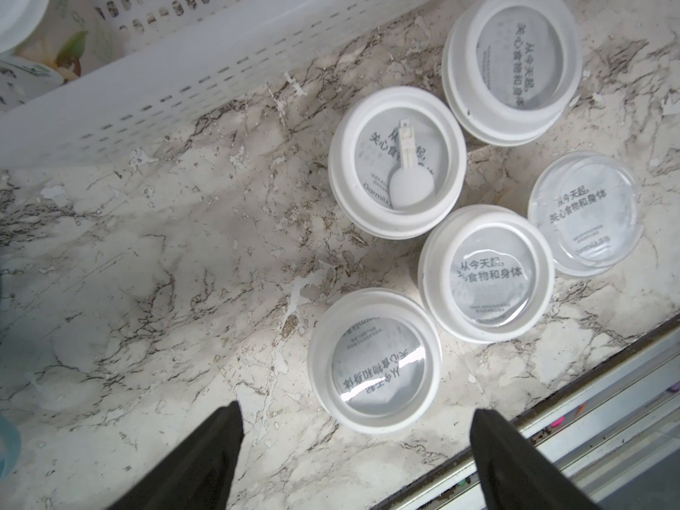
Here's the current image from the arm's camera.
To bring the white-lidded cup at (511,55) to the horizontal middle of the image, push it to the left.
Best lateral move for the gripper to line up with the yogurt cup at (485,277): right.
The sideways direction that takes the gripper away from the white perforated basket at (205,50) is right.
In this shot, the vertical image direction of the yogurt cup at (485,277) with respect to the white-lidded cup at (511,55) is down.
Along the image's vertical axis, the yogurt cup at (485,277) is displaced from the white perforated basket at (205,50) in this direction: down.
